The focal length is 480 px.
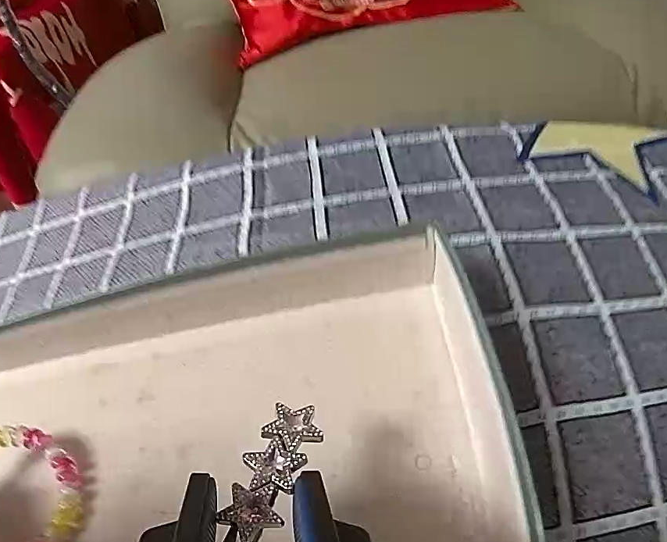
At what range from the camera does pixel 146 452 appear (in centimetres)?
16.4

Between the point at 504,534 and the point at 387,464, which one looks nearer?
the point at 504,534

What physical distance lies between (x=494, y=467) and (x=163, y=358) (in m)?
0.139

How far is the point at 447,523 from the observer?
0.136 meters

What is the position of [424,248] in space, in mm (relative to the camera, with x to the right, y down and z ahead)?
(35, -9, 181)

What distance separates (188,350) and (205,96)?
43.2 cm

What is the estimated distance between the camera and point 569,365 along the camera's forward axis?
16.9 centimetres

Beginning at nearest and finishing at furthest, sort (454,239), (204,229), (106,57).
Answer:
(454,239) < (204,229) < (106,57)

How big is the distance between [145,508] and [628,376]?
192mm

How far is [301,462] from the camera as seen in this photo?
125 mm

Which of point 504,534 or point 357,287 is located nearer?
point 504,534

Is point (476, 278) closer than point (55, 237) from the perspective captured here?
Yes

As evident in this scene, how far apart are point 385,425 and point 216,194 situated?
0.169 meters

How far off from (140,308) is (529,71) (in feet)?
1.617

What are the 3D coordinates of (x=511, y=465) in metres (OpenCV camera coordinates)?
(0.052, 0.051, 0.121)

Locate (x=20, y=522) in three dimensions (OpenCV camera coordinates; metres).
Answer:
(-0.128, 0.100, 0.146)

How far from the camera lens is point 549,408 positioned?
6.24 inches

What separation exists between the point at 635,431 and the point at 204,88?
1.850ft

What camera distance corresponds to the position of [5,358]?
0.643 ft

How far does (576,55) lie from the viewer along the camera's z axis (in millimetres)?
498

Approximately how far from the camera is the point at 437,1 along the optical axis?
0.603 meters

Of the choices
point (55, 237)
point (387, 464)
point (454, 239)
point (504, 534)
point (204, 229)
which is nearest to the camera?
point (504, 534)

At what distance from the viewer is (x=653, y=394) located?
154 millimetres
